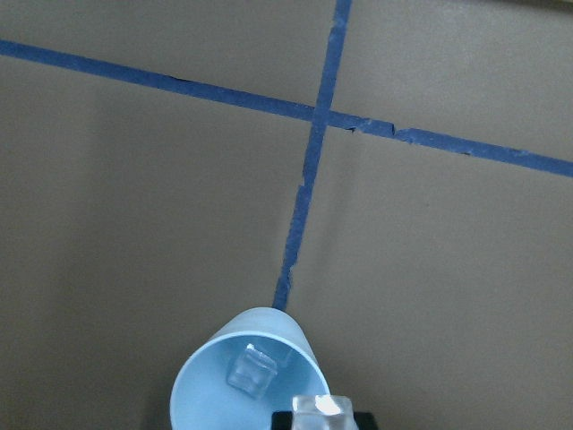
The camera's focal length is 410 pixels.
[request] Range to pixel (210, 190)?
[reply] About 27.5 centimetres.
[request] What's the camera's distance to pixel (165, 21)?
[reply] Pixel (165, 21) sits about 27.0 centimetres away.
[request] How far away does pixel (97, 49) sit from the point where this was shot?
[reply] Its depth is about 27.2 centimetres.
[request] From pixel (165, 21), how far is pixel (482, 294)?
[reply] My estimate is 27.5 centimetres.
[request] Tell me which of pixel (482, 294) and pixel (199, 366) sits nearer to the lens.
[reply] Pixel (199, 366), by the look of it.
